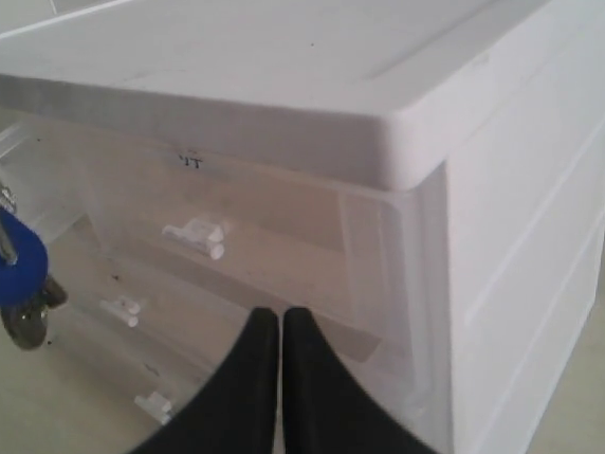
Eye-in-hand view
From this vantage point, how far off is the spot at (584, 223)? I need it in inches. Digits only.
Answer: 11
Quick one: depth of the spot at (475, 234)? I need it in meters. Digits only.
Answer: 0.17
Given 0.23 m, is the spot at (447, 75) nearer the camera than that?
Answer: yes
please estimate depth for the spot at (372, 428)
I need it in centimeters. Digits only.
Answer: 7
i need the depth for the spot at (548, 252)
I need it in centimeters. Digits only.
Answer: 24
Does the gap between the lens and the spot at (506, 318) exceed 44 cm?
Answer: no
